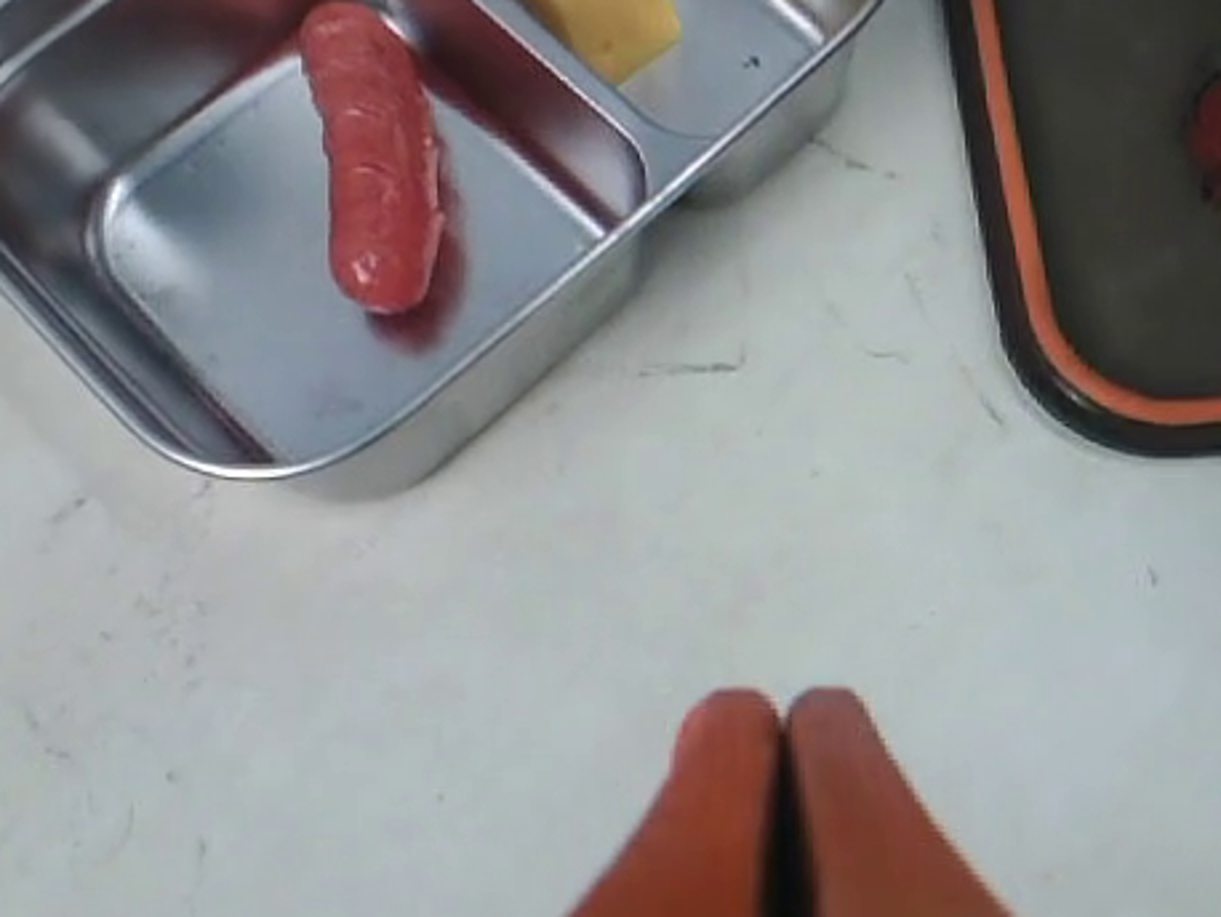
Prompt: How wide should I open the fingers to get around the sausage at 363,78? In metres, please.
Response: roughly 0.028 metres

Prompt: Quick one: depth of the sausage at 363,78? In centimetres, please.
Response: That's 34.5 centimetres.

